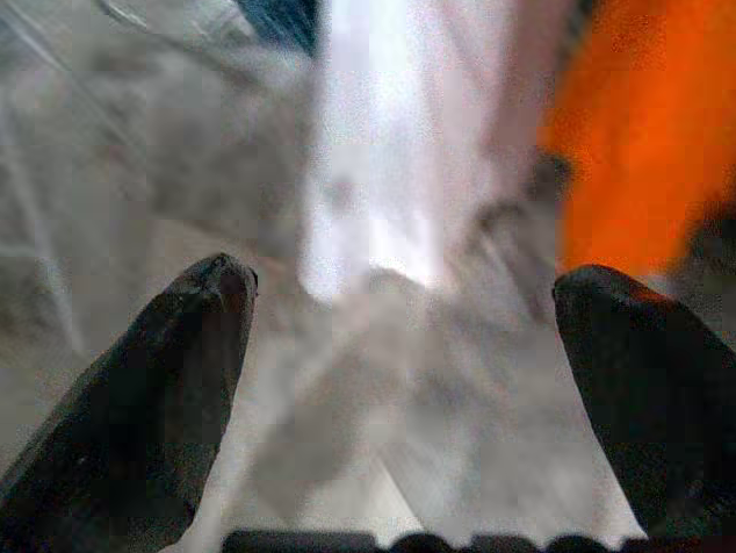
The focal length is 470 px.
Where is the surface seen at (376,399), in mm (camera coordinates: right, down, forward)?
(13, 183, 707)

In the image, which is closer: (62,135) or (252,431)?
(252,431)

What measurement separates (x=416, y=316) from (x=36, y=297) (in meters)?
0.702

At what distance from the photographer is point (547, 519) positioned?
60.5 cm

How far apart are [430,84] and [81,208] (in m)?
0.780

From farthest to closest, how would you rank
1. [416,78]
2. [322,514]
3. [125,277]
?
1. [125,277]
2. [322,514]
3. [416,78]

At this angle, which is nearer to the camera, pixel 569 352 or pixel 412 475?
pixel 569 352

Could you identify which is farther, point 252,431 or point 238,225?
point 238,225

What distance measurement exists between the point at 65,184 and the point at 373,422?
75.1 centimetres

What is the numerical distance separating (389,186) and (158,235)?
1.867 feet

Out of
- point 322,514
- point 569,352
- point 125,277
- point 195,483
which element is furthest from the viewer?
point 125,277

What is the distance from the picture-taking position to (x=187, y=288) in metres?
0.077

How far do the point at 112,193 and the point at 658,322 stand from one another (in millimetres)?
1036

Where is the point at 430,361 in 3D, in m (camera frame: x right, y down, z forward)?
(0.095, 0.130, 0.721)

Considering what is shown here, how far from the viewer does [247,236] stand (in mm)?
861

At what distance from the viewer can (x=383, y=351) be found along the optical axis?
739 millimetres

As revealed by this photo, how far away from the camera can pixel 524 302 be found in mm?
753

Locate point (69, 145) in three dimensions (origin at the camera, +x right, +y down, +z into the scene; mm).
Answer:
(-598, -261, 936)

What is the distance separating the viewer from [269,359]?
0.760m

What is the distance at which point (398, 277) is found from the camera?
795 mm

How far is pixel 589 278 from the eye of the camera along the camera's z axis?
91 millimetres

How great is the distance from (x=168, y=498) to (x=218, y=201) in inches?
35.04

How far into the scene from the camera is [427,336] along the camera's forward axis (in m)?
0.741
